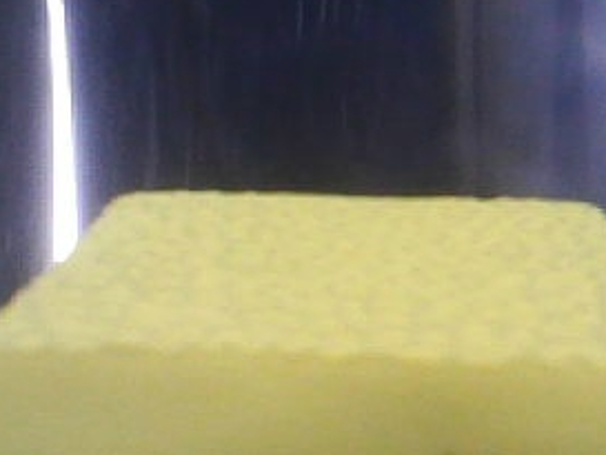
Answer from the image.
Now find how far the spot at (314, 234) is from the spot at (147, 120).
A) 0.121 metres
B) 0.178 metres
B
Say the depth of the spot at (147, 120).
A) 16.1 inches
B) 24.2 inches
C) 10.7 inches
C
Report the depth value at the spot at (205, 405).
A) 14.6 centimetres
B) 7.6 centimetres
B
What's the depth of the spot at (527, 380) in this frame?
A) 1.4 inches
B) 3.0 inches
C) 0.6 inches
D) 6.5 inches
B
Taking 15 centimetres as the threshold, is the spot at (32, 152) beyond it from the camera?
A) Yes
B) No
A
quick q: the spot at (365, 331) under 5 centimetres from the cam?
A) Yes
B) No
B
